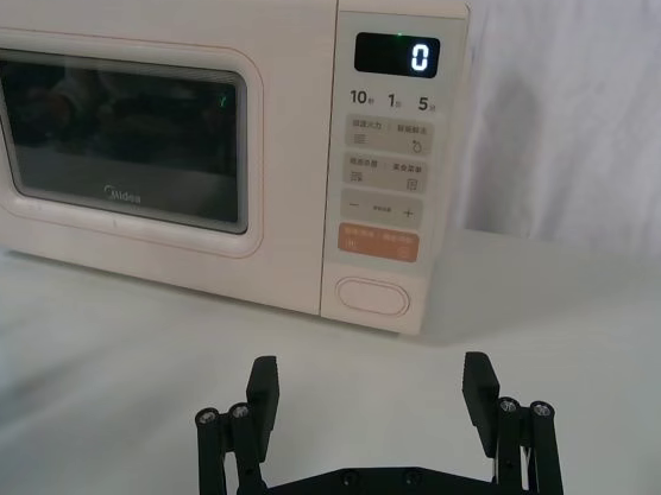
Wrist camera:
What width must the gripper clear to close on the display at (395, 55)? -> roughly 0.9 inches
Which one's nearer, the display at (395, 55) or the orange button at (392, 245)? -> the display
how long the display at (395, 55) is? -> roughly 2.0 inches
